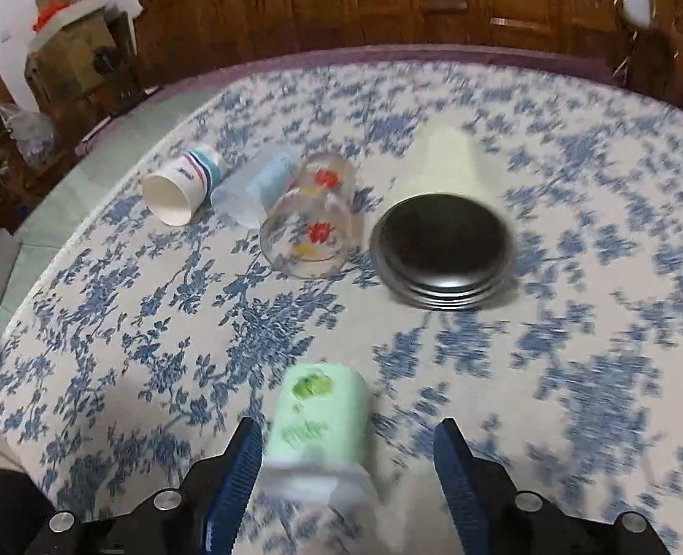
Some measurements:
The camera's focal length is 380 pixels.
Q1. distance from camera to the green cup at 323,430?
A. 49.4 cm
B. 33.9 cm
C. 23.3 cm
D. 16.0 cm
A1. D

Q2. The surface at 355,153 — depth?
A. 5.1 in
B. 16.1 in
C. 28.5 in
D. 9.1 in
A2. B

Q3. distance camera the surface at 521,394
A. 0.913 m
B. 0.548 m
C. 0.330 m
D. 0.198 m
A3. D

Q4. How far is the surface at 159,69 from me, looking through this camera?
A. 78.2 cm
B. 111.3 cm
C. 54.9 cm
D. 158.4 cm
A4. D

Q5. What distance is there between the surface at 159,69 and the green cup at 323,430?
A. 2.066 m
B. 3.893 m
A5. A

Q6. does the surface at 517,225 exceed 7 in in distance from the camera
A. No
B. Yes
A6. B

